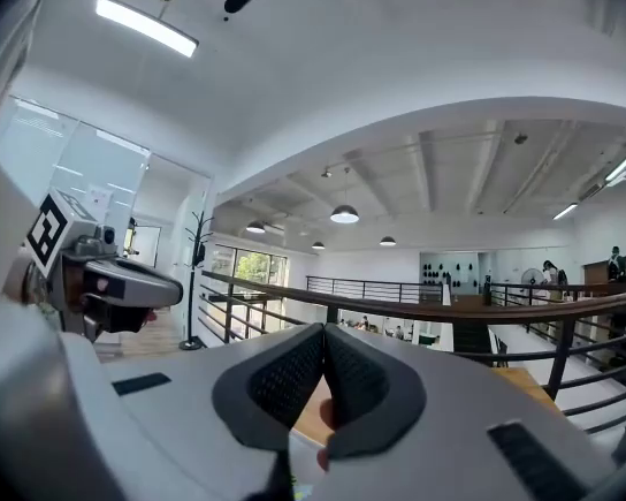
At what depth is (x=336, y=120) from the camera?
3.864 ft

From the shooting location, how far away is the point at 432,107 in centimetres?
71.7

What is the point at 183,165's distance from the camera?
1.92 metres

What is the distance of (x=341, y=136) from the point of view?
3.728 ft

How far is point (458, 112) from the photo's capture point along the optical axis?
0.67m
